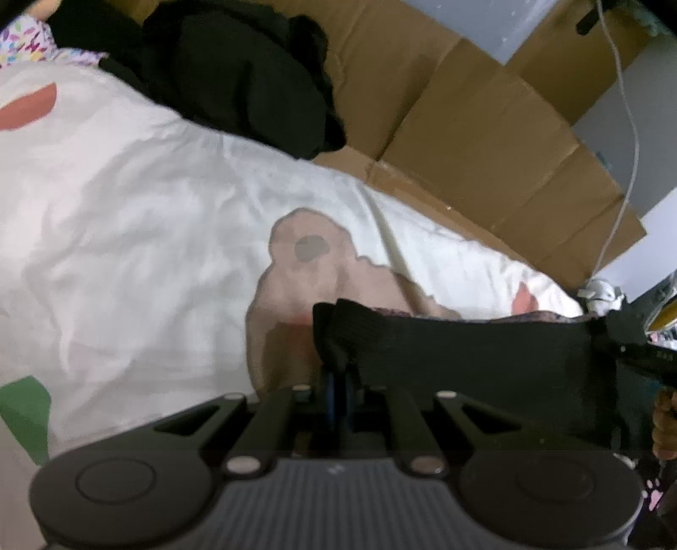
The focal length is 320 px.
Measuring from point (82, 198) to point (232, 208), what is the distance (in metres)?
0.122

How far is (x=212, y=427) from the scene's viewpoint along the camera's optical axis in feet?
0.243

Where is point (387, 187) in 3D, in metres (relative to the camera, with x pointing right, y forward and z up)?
(0.066, 0.383, 0.146)

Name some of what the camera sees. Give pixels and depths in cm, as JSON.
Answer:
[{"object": "black garment", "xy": [487, 360], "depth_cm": 20.0}]

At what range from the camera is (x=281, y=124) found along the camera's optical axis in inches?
10.80

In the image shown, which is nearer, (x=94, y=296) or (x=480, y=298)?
(x=94, y=296)

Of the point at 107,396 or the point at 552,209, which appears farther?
the point at 552,209

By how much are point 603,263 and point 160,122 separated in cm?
68.1

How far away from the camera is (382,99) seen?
1.109 feet

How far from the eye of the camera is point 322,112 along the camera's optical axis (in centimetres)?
30.9

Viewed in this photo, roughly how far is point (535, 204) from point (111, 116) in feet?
1.737

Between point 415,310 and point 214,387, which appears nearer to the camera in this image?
point 214,387

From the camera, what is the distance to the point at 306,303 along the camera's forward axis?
215 mm

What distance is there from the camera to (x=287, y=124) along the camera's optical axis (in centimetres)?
27.7

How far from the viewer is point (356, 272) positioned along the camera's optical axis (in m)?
0.249

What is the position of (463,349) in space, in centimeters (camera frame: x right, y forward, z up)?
(8.6, 19.9, -3.3)

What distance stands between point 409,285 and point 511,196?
266 mm

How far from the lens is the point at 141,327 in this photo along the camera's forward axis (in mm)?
158
